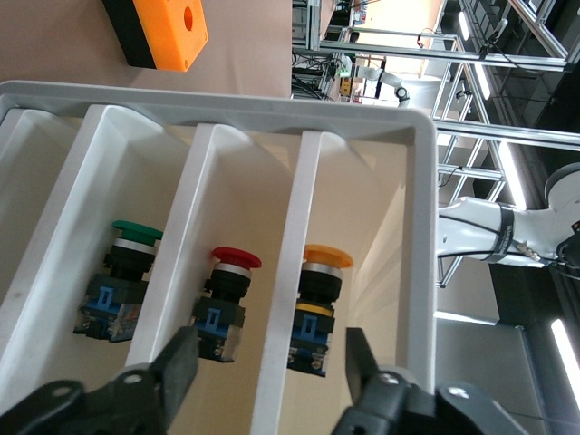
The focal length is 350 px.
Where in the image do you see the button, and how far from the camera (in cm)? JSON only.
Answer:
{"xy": [317, 308], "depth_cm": 21.3}

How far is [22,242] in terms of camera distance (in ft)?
0.788

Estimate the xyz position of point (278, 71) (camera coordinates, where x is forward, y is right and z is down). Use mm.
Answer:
(1044, -42, -448)

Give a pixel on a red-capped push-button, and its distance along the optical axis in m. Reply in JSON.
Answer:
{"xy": [228, 304], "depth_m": 0.246}

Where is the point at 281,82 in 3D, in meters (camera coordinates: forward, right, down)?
(1.108, -0.036, -0.439)

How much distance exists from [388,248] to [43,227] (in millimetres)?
204

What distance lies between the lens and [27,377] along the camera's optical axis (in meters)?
0.189

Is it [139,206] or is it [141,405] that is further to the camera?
[139,206]

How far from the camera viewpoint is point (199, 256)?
23.6cm

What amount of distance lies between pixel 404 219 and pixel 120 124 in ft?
0.616

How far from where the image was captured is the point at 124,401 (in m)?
0.100

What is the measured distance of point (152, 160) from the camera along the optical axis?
10.46 inches

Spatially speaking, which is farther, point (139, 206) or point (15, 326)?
point (139, 206)

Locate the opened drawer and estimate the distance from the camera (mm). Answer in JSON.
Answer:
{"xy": [420, 226], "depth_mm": 182}

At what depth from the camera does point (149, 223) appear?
0.924 feet

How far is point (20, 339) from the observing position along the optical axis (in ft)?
0.581

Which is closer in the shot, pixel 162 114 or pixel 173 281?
pixel 173 281

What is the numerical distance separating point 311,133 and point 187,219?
0.290ft

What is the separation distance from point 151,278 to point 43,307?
6.4 cm

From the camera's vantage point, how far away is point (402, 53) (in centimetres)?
174.0
